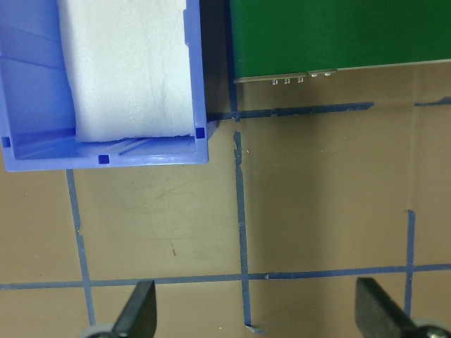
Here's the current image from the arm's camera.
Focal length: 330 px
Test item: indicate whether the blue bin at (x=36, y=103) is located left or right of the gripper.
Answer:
left
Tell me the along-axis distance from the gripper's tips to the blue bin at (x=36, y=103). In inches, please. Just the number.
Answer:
8.1
